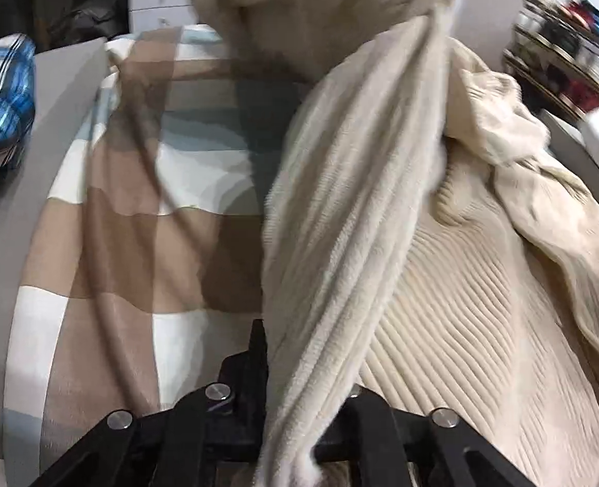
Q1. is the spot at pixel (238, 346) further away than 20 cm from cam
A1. no

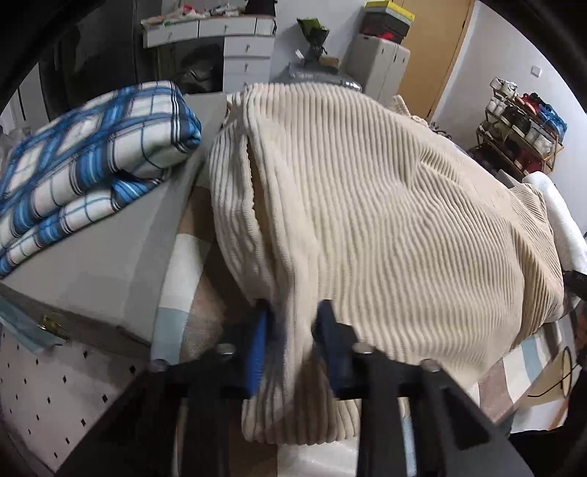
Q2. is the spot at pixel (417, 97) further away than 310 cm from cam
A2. no

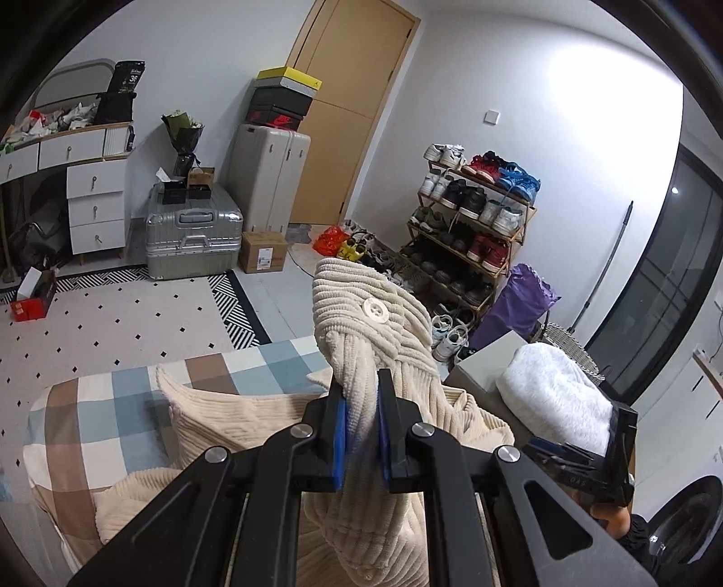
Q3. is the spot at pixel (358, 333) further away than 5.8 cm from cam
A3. yes

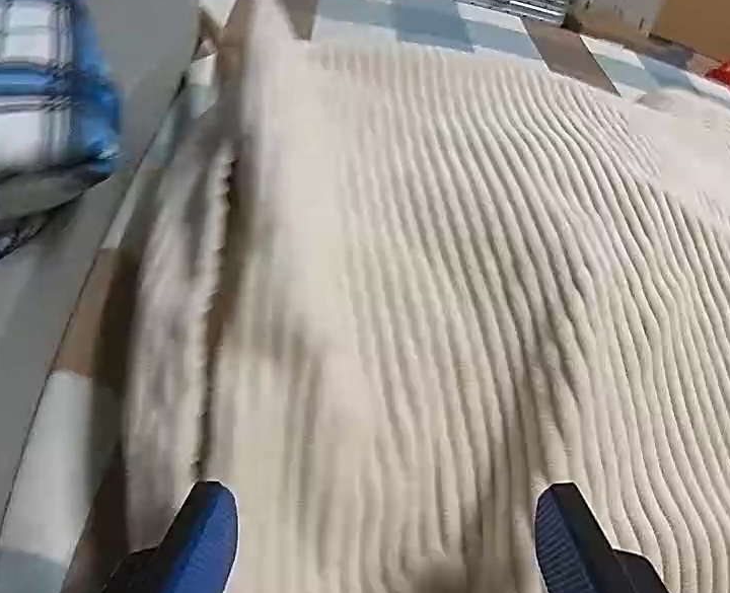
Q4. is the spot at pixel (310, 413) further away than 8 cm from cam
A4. yes

